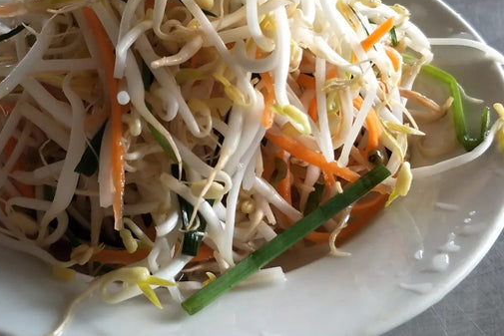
the green chive piece at (283, 241) grasp width	0.4 cm
true length of the shredded carrot at (114, 113)	5.5 cm
the green chive piece at (283, 241) longest visible dimension	6.2 cm
